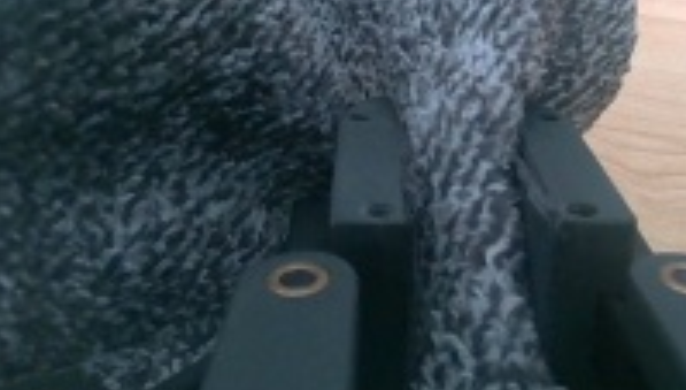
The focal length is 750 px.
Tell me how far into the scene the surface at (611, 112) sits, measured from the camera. 23.4 centimeters from the camera.
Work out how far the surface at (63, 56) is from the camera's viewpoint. 8.0 centimeters.
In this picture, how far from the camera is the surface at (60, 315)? 9.5 centimeters.
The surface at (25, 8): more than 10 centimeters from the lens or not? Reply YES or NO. NO.
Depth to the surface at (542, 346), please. Close to 8.0 centimeters.
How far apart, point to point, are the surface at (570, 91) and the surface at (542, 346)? Estimated: 4.8 centimeters.
